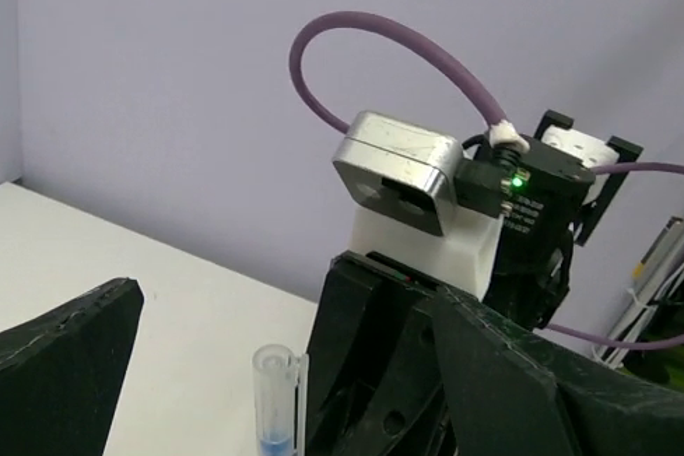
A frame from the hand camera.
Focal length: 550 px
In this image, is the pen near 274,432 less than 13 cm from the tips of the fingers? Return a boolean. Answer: true
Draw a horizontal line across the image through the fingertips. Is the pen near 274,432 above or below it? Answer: below
